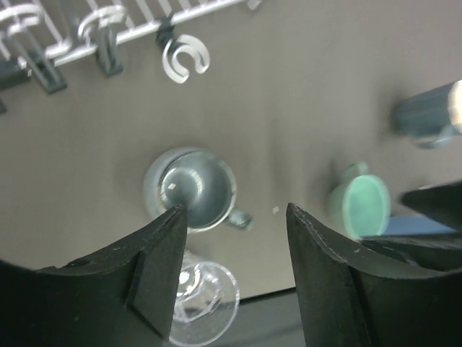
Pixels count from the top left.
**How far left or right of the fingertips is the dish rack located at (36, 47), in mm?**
150 millimetres left

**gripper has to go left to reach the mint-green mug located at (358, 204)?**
no

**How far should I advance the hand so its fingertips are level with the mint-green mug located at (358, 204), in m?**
about 0.173 metres

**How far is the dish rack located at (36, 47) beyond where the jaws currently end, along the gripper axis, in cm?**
about 12.3 centimetres

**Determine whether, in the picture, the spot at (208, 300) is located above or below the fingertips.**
below

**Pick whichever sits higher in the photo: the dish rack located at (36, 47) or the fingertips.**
the dish rack located at (36, 47)

